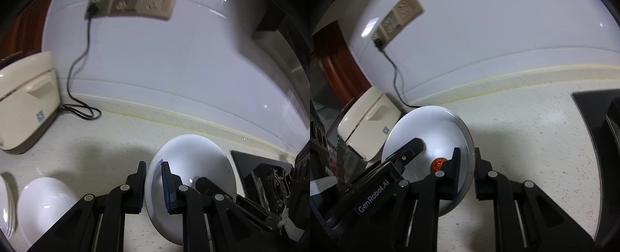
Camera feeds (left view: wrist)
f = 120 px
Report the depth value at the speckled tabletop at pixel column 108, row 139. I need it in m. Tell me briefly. Around 0.279m.
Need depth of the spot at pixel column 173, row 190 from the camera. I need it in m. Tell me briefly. It's roughly 0.074m from the lens.
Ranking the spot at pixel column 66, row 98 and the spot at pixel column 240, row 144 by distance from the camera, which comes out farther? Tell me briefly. The more distant is the spot at pixel column 240, row 144.
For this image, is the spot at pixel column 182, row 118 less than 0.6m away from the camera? yes
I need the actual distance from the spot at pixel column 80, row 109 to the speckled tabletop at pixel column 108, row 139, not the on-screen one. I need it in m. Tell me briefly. Best guess: 0.174m.
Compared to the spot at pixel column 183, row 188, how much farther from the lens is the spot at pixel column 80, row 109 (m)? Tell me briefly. The gap is 0.261m.
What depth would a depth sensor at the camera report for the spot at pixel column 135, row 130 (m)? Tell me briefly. 0.324m, roughly.
